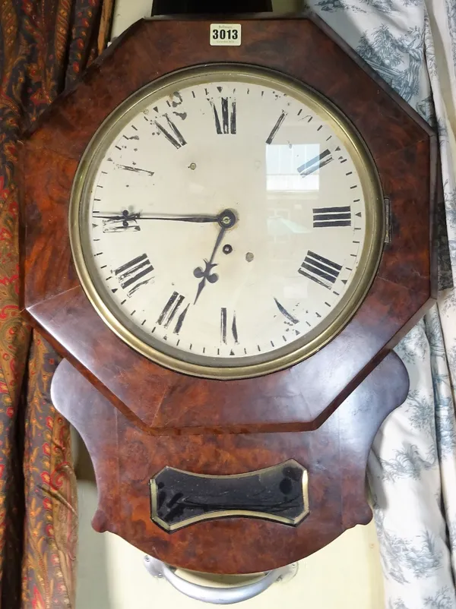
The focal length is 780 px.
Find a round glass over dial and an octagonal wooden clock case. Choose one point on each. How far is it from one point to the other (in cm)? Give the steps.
Round glass over dial: at (227, 222), depth ≈ 86.6 cm
Octagonal wooden clock case: at (226, 280), depth ≈ 86.9 cm
Gap across the image ≈ 6.4 cm
Depth gap = 86.9 - 86.6 = 0.3 cm
Distance = sqrt(gap across the image^2 + depth gap^2) = sqrt(6.4^2 + 0.3^2) = 6.4 cm
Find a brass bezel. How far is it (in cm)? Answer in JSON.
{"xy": [228, 364], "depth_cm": 86.4}
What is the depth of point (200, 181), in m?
0.87
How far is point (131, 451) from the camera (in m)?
0.89
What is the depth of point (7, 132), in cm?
98.8
